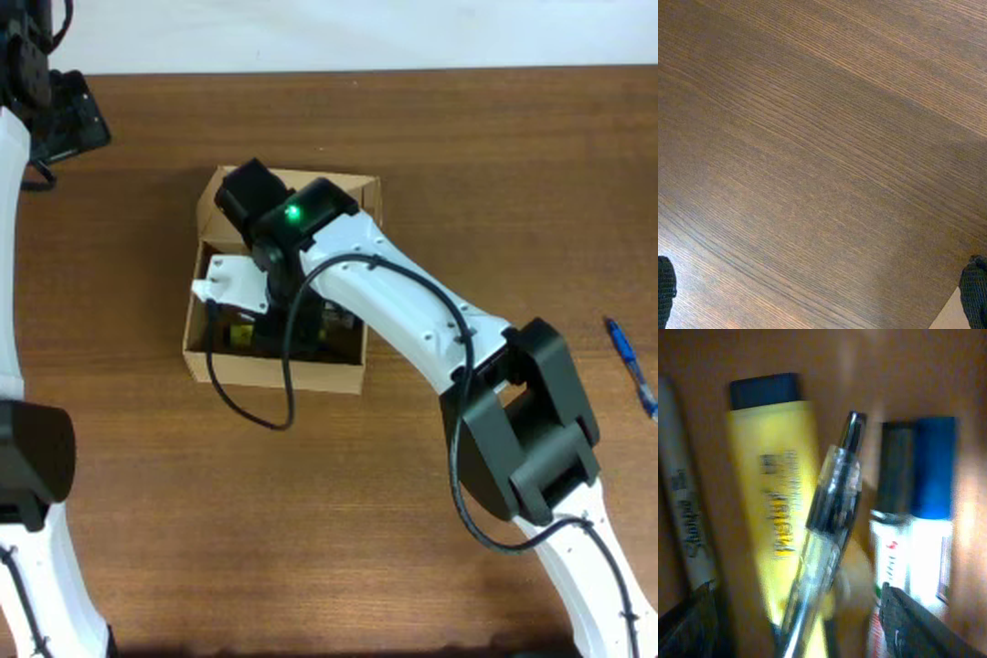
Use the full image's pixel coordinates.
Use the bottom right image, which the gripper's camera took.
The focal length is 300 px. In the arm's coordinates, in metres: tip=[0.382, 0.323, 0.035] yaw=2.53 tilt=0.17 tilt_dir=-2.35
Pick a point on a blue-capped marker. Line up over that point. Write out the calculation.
Blue-capped marker: pixel (933, 502)
Going straight down, the gripper lands at: (798, 549)
Gap right in the image ≈ 0.050 m
Gap up in the image ≈ 0.026 m
Image right, in the arm's axes = (cos(yaw), sin(yaw)) = (cos(2.53), sin(2.53)) = (-0.819, 0.574)
Image up, in the arm's axes = (-sin(yaw), cos(yaw)) = (-0.574, -0.819)
Move = gap right × image right + gap up × image up = 0.050 × (-0.819, 0.574) + 0.026 × (-0.574, -0.819) = (-0.056, 0.007) m
New position = tip + move = (0.382, 0.323) + (-0.056, 0.007) = (0.326, 0.330) m
Distance to move = √((-0.056)² + 0.007²) = 0.056 m
Lined up already (within 0.02 m)? 0.056 ≥ 0.02, so no
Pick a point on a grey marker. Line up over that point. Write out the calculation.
Grey marker: pixel (680, 513)
Going straight down, the gripper lands at: (798, 549)
Gap right in the image ≈ -0.046 m
Gap up in the image ≈ 0.020 m
Image right, in the arm's axes = (cos(yaw), sin(yaw)) = (cos(2.53), sin(2.53)) = (-0.819, 0.574)
Image up, in the arm's axes = (-sin(yaw), cos(yaw)) = (-0.574, -0.819)
Move = gap right × image right + gap up × image up = -0.046 × (-0.819, 0.574) + 0.020 × (-0.574, -0.819) = (0.026, -0.043) m
New position = tip + move = (0.382, 0.323) + (0.026, -0.043) = (0.408, 0.280) m
Distance to move = √(0.026² + (-0.043)²) = 0.050 m
Lined up already (within 0.02 m)? 0.050 ≥ 0.02, so no
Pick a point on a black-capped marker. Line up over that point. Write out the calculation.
Black-capped marker: pixel (895, 484)
Going straight down, the gripper lands at: (798, 549)
Gap right in the image ≈ 0.036 m
Gap up in the image ≈ 0.032 m
Image right, in the arm's axes = (cos(yaw), sin(yaw)) = (cos(2.53), sin(2.53)) = (-0.819, 0.574)
Image up, in the arm's axes = (-sin(yaw), cos(yaw)) = (-0.574, -0.819)
Move = gap right × image right + gap up × image up = 0.036 × (-0.819, 0.574) + 0.032 × (-0.574, -0.819) = (-0.048, -0.006) m
New position = tip + move = (0.382, 0.323) + (-0.048, -0.006) = (0.334, 0.317) m
Distance to move = √((-0.048)² + (-0.006)²) = 0.048 m
Lined up already (within 0.02 m)? 0.048 ≥ 0.02, so no
